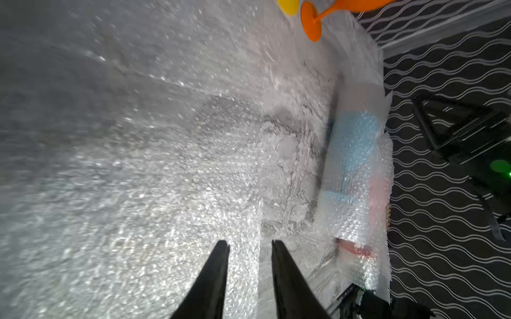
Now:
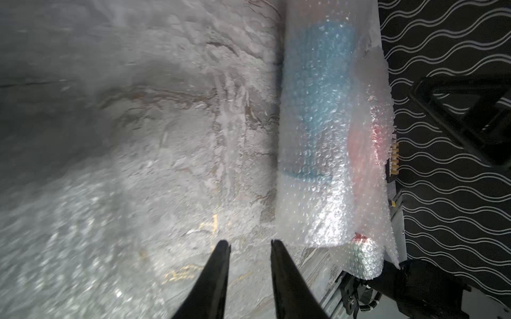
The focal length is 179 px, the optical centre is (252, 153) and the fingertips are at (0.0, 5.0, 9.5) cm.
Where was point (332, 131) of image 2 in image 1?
[362, 169]
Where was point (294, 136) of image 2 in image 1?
[339, 167]
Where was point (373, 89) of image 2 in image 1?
[384, 155]
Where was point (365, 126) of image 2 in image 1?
[379, 174]
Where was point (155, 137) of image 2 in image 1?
[275, 144]
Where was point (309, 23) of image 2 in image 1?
[354, 109]
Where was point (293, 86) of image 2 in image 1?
[341, 140]
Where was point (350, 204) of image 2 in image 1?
[367, 219]
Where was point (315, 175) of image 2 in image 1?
[349, 193]
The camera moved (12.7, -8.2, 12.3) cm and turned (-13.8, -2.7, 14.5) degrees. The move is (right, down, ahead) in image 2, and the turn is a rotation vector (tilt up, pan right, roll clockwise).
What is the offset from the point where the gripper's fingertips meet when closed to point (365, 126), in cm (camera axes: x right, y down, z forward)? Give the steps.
In image 1: (379, 174)
Lens distortion: small, but non-square pixels can throw off triangulation
Depth ≈ 23.1 cm
Right of the camera ≈ 14.6 cm
Down from the camera ≈ -3.3 cm
From the fingertips = (right, down, depth) − fingertips = (14.6, -3.3, 23.1) − (0.0, 5.0, 9.5) = (14.6, -8.3, 13.6) cm
Is that point where the fingertips would close? no
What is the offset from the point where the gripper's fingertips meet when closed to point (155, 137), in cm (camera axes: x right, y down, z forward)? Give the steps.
In image 1: (275, 144)
Lens distortion: small
Without the rotation = (275, 144) rotated by (13.8, 2.7, -14.5) degrees = (276, 93)
Parallax in x = 276 − 155 = 121 px
Pixels from centre = 276 − 252 = 24 px
Depth = (focal length × move right − pixels from centre × move ahead) ÷ parallax = (179 × 12.7 − 24 × 12.3) ÷ 121 = (2273.3 − 295.2) ÷ 121 = 1978.1 ÷ 121 = 16.3 cm
Right of the camera ≈ -8.8 cm
Down from the camera ≈ -1.3 cm
From the fingertips = (right, down, depth) − fingertips = (-8.8, -1.3, 16.3) − (0.0, 5.0, 9.5) = (-8.8, -6.3, 6.8) cm
Is that point where the fingertips would close? no
